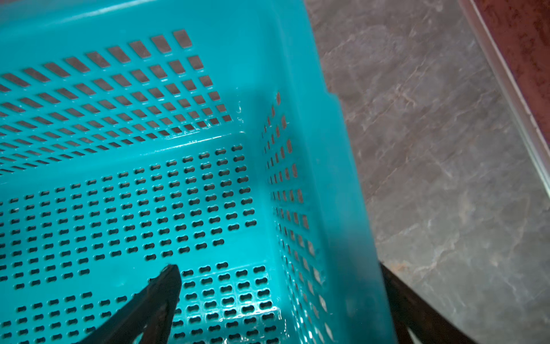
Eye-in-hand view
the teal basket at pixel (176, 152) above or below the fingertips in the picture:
above
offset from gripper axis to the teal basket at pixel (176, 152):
left: 9 centimetres; up: 2 centimetres
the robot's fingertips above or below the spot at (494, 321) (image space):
above
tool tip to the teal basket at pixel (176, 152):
13 centimetres
